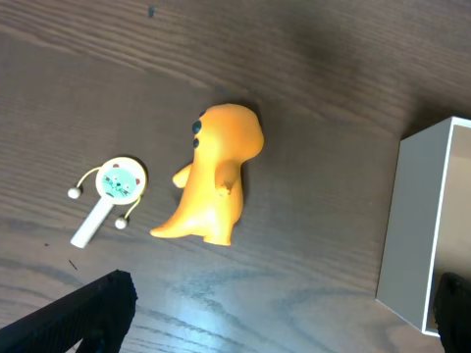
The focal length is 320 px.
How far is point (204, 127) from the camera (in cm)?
29.8
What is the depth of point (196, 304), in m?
0.34
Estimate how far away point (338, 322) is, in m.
0.35
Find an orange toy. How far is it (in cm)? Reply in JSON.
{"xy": [229, 141], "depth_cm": 29.7}
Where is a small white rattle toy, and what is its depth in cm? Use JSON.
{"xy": [122, 176], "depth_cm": 33.6}
